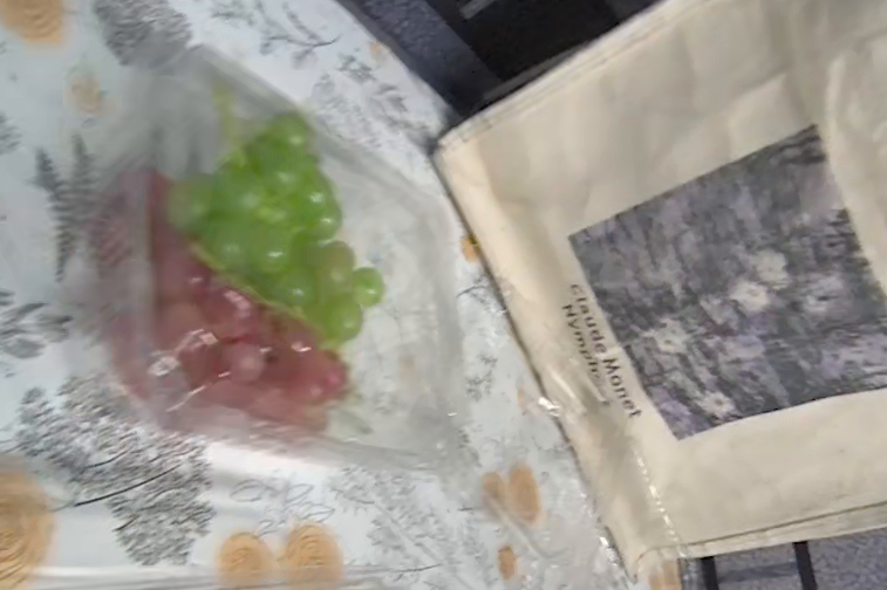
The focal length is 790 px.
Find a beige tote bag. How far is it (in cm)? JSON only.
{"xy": [803, 369], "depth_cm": 49.7}
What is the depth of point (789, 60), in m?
0.415
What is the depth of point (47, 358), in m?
0.279
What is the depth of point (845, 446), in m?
0.517
